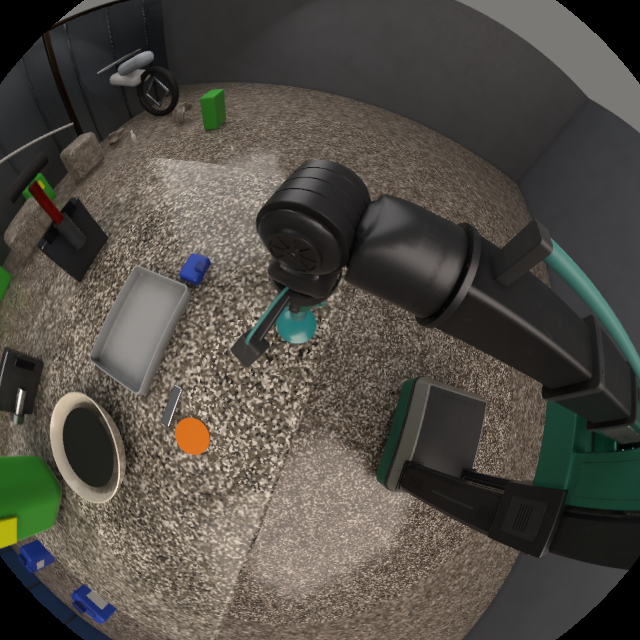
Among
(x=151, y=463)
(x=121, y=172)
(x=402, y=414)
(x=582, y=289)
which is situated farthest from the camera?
(x=121, y=172)

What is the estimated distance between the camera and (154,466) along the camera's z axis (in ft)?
0.900

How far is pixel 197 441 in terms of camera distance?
30.2 centimetres

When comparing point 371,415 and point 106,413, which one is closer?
point 106,413

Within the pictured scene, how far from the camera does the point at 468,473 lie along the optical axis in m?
0.811

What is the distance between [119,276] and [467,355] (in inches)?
66.93

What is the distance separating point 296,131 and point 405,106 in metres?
2.000

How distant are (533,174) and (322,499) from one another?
4740mm

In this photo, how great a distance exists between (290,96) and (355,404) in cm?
378.6

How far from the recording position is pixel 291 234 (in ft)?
0.422

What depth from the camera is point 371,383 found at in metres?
1.187

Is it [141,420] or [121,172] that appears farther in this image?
[121,172]

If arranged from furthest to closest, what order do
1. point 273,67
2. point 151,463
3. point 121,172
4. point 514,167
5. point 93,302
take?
point 514,167 → point 273,67 → point 121,172 → point 93,302 → point 151,463

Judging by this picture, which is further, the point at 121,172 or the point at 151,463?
the point at 121,172

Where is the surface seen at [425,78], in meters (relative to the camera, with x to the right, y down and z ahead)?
(1.443, -3.304, 1.838)

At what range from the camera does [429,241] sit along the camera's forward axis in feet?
0.398

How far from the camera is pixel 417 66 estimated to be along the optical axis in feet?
5.604

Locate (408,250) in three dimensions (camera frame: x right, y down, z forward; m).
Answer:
(0.049, -0.039, 0.123)

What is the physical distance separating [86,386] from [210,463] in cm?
29.0

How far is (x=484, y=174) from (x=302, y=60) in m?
3.142

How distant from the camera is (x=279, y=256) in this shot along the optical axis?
0.507 ft

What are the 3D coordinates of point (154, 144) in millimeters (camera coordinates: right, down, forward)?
(-1784, -1892, 1647)

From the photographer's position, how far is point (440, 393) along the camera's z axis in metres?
0.961
